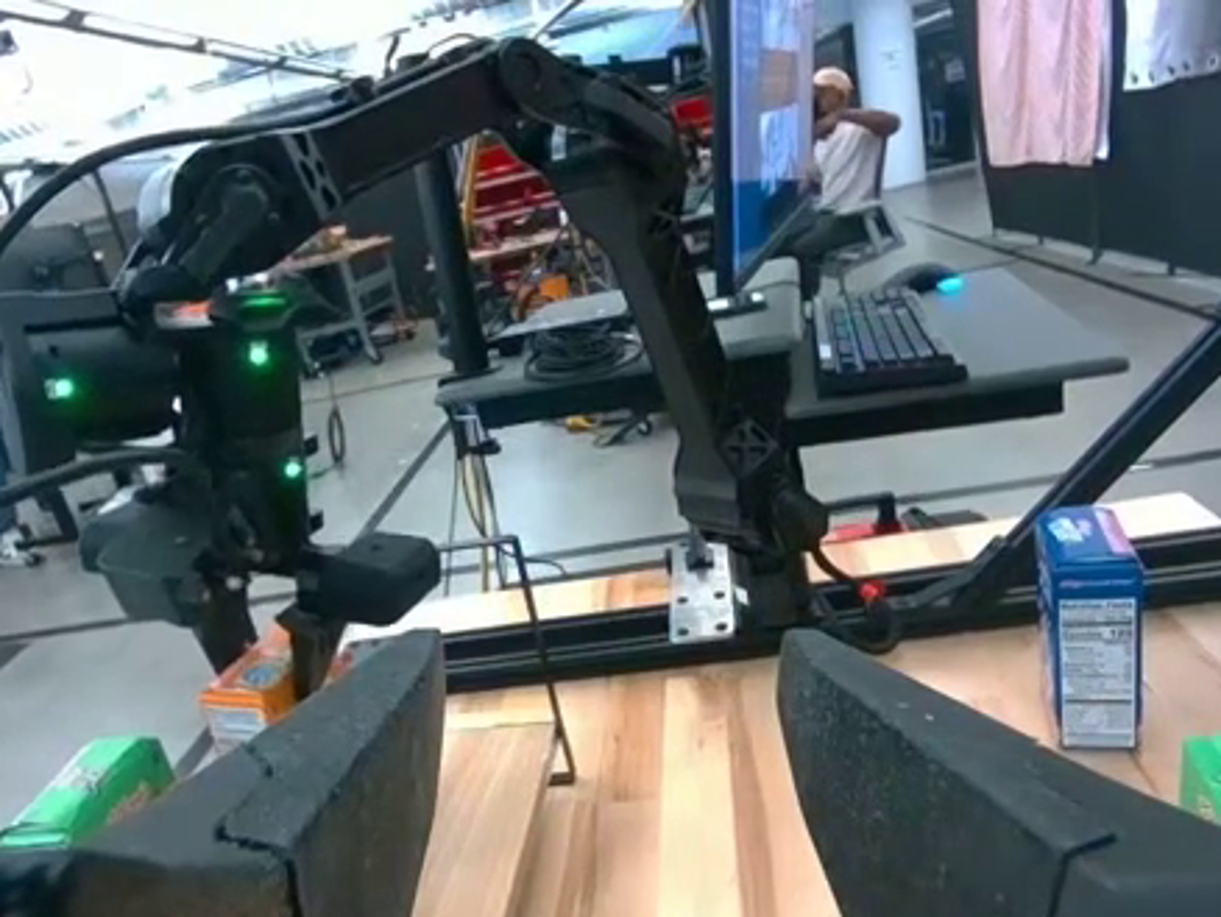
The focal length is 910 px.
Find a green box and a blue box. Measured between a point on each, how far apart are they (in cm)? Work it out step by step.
Green box: at (118, 776), depth ≈ 41.8 cm
Blue box: at (1091, 572), depth ≈ 48.0 cm
Gap in the image plane ≈ 50.0 cm
Depth gap = 48.0 - 41.8 = 6.2 cm
Total distance = √(gap in the image plane² + depth gap²) = √(50.0² + 6.2²) = 50.4 cm
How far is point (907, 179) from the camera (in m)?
5.359
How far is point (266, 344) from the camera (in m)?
0.413
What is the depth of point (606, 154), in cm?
52.5
